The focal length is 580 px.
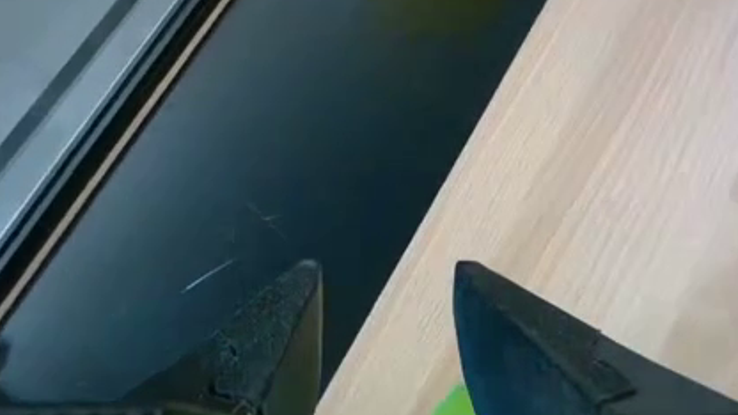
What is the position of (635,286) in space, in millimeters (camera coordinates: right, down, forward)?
(125, 37, 279)

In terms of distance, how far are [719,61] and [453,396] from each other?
224mm

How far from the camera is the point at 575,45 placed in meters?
0.329

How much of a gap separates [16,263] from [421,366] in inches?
11.95

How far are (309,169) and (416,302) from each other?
0.424 feet

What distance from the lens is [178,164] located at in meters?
0.407

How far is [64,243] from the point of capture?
0.404m

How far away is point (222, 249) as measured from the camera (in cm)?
37.5

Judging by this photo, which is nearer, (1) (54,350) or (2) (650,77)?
(2) (650,77)

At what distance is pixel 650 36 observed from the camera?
321 mm

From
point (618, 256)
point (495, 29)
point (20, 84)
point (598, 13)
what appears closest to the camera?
point (618, 256)

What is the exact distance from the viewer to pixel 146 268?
0.383 m

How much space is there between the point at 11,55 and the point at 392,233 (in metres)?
1.806

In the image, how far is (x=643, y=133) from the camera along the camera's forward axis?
0.996ft

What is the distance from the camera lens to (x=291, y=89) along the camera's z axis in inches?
16.10

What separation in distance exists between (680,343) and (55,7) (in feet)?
6.443

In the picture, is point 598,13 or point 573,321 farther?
point 598,13

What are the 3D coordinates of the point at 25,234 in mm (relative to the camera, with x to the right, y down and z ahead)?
(-247, 20, 398)

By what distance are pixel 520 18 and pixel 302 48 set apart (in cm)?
15.5

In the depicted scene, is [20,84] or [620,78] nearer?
[620,78]

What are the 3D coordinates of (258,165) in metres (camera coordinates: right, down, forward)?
(-0.077, -0.029, 0.392)

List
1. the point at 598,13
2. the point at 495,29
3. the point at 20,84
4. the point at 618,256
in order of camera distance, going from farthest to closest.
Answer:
the point at 20,84 → the point at 495,29 → the point at 598,13 → the point at 618,256

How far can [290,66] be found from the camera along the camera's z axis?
0.416 meters
